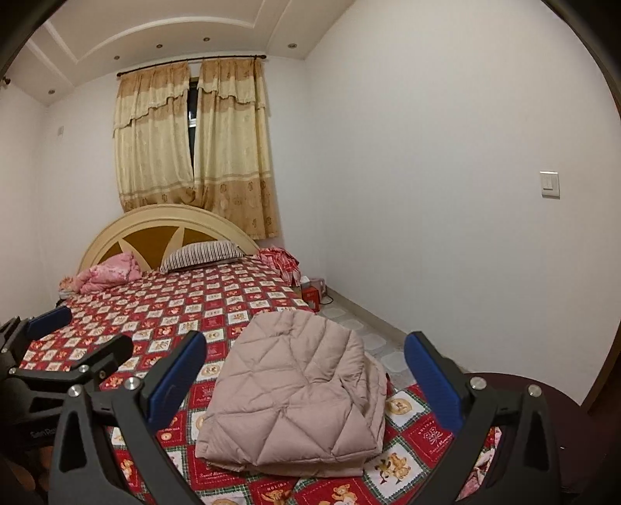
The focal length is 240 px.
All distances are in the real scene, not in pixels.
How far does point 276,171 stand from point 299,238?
2.238 ft

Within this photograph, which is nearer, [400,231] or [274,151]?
[400,231]

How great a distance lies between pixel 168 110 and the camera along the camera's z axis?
61.22 inches

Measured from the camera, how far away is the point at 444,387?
2.70 inches

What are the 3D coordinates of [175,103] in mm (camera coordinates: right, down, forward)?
(-1180, -1471, 1569)

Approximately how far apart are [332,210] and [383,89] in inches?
45.24

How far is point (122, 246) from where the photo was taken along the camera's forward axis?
5.403 ft

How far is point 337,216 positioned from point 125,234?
1906mm

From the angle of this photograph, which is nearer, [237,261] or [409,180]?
[409,180]

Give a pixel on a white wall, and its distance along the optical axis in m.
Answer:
(446, 194), 0.967 m

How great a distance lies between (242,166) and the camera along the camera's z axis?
194.3 cm

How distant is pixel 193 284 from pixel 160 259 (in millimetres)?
825

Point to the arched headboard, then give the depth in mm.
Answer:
(167, 222), 1777 mm

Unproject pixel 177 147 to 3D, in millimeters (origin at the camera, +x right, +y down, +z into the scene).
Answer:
(-1112, -1028, 1684)

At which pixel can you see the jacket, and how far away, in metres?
[299,392], 0.295 metres

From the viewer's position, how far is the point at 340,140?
169.2 centimetres

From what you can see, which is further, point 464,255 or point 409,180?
point 409,180

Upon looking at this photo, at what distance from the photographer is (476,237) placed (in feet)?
2.82

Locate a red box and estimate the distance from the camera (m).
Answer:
[311, 293], 2.120 m

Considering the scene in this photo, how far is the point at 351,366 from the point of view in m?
0.34

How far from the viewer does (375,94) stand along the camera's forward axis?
1.20 meters
